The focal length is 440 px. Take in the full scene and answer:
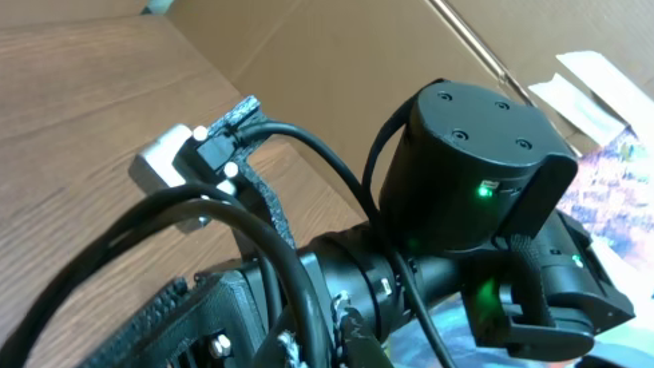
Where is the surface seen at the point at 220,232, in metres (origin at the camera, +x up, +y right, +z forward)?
(-0.077, -0.172, 0.701)

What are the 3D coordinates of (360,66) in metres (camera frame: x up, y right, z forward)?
(0.243, 0.069, 0.889)

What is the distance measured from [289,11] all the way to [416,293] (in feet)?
2.640

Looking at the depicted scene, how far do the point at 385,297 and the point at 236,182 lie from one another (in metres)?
0.084

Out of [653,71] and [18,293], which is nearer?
[18,293]

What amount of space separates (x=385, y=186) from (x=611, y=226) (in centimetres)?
88.0

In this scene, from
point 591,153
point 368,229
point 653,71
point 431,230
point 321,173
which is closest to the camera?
point 431,230

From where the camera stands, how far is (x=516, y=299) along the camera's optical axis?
0.212 metres

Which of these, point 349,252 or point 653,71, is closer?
point 349,252

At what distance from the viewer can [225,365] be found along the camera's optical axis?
0.474ft

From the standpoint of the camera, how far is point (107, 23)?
2.688ft

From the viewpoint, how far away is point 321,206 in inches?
37.42

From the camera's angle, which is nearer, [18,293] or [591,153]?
[18,293]

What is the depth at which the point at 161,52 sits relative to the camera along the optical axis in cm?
87.9

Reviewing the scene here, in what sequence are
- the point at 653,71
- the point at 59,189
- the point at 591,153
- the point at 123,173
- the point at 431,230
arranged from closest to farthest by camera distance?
the point at 431,230 → the point at 59,189 → the point at 123,173 → the point at 653,71 → the point at 591,153

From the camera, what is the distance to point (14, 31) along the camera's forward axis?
65.2cm

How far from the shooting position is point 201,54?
0.980 m

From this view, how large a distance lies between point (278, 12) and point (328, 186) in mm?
397

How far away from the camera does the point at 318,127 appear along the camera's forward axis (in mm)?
979

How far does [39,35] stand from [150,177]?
670 mm

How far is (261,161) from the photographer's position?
89.4 centimetres

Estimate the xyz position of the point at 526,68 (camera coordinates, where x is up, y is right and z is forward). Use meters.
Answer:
(0.215, 0.372, 0.801)

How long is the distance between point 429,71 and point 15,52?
0.702 m
